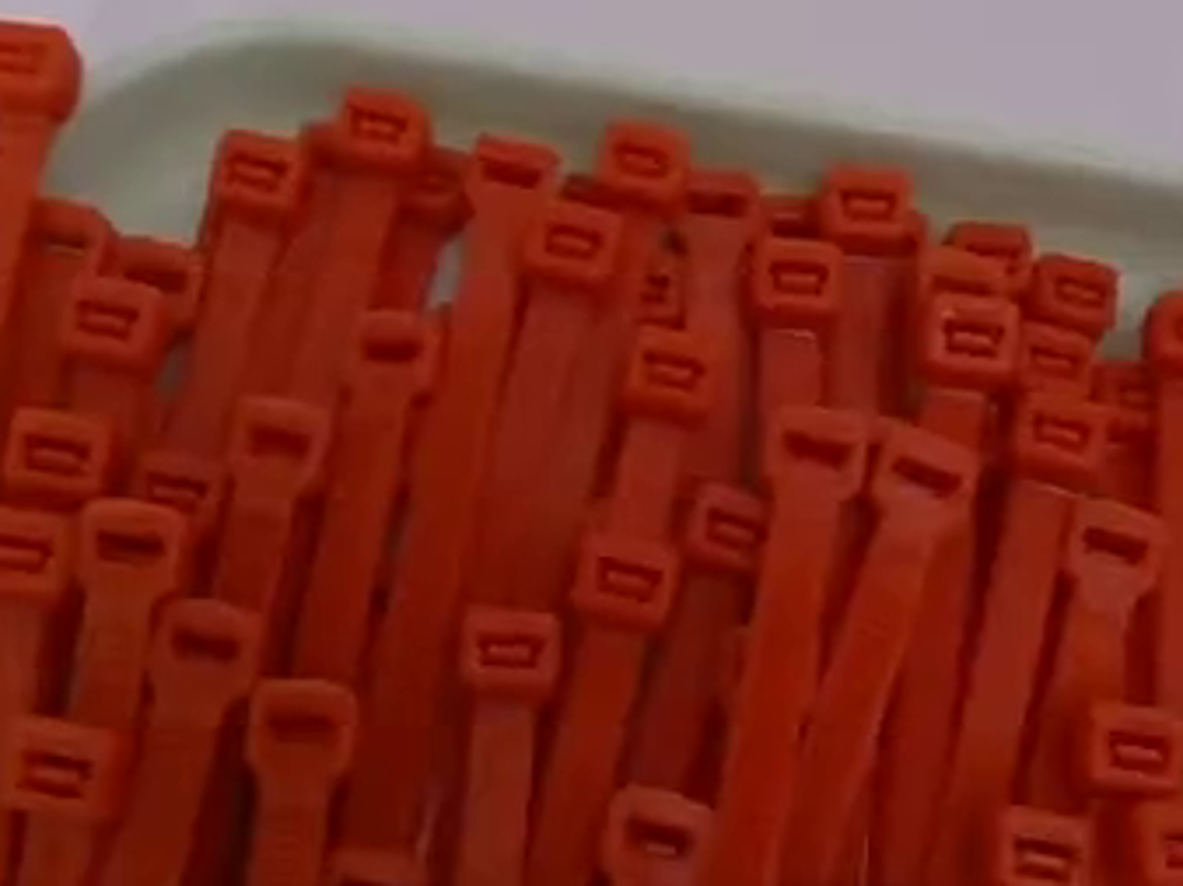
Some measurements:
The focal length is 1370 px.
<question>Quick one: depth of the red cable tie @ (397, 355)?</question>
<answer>0.135 metres.</answer>
